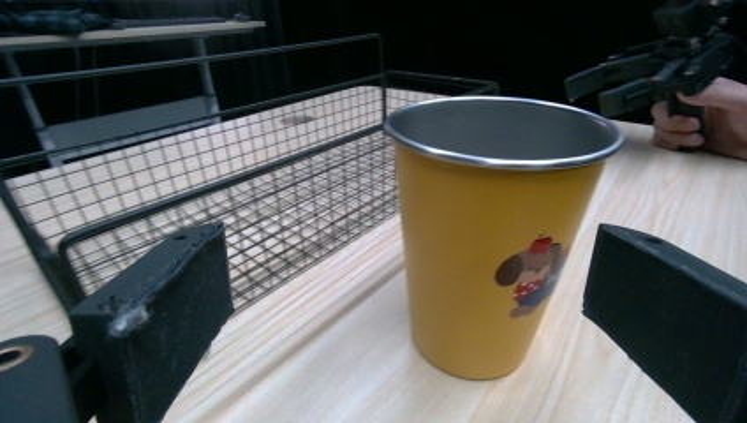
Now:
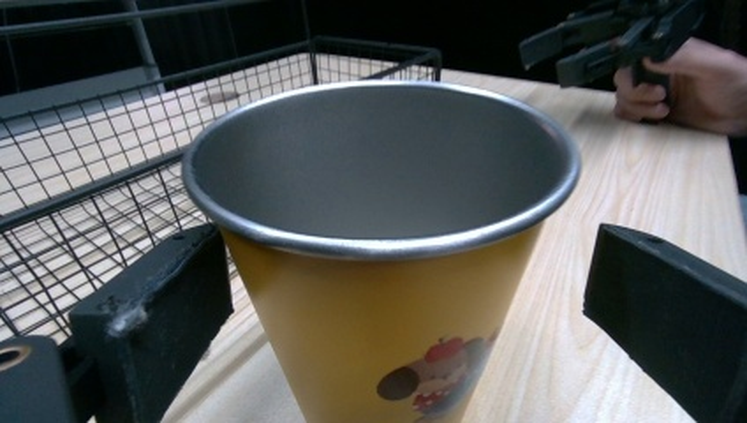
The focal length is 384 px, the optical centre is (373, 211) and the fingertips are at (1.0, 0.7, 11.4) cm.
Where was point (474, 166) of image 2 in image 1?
[546, 154]
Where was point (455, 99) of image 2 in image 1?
[532, 109]
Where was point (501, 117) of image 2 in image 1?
[565, 119]
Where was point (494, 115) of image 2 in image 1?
[559, 118]
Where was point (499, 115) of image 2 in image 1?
[563, 118]
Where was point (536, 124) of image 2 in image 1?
[592, 121]
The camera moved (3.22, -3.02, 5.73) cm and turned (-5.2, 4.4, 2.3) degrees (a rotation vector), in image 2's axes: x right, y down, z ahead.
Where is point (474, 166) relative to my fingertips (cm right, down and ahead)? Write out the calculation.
Match in image 1: (546, 154)
Lens distortion: small
Corrected for the turn = (546, 154) rotated by (5.2, -4.4, -2.3) degrees = (511, 114)
Parallax in y = 114 - 166 = -52 px
Pixels from centre = 114 - 211 = -97 px
Depth = (focal length * move down - pixels from centre * move ahead) / parallax = (384 * (-3.02) - (-97) * 5.73) / (-52) = (-1159.68 - (-555.81)) / (-52) = -603.87 / (-52) = 11.6 cm
Right of the camera = (x - centre x) * depth / focal length = (474 - 373) * 11.6 / 384 = 3.1 cm
Down from the camera = (y - centre y) * depth / focal length = (166 - 211) * 11.6 / 384 = -1.4 cm
From the fingertips = (right, down, depth) - fingertips = (3.1, -1.4, 11.6) - (1.0, 0.7, 11.4) = (2.1, -2.1, 0.2) cm
If I closed now, would that point be between the fingertips? no
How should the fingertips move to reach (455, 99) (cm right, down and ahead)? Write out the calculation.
Match in image 1: (532, 109)
Lens distortion: small
Corrected for the turn = (532, 109) rotated by (5.2, -4.4, -2.3) degrees = (498, 68)
Parallax in x = 498 - 455 = 43 px
Pixels from centre = 498 - 373 = 125 px
Depth = (focal length * move right - pixels from centre * move ahead) / parallax = (384 * 3.22 - 125 * 5.73) / 43 = (1236.48 - 716.25) / 43 = 520.23 / 43 = 12.1 cm
Right of the camera = (x - centre x) * depth / focal length = (455 - 373) * 12.1 / 384 = 2.6 cm
Down from the camera = (y - centre y) * depth / focal length = (99 - 211) * 12.1 / 384 = -3.5 cm
From the fingertips = (right, down, depth) - fingertips = (2.6, -3.5, 12.1) - (1.0, 0.7, 11.4) = (1.6, -4.2, 0.7) cm
If I closed now, would that point be between the fingertips? no
